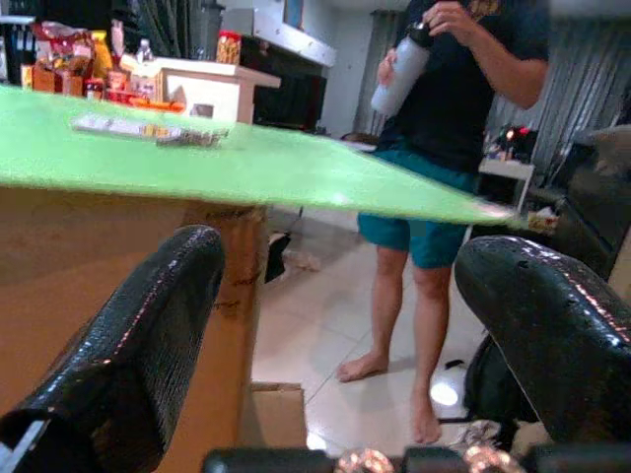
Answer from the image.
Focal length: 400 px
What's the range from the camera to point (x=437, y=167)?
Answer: 106.4 cm
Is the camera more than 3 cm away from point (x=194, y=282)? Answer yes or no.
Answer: yes
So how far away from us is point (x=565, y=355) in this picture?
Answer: 6.8 cm
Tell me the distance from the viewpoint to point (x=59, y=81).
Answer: 126.0 cm
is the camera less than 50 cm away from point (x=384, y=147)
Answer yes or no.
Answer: no
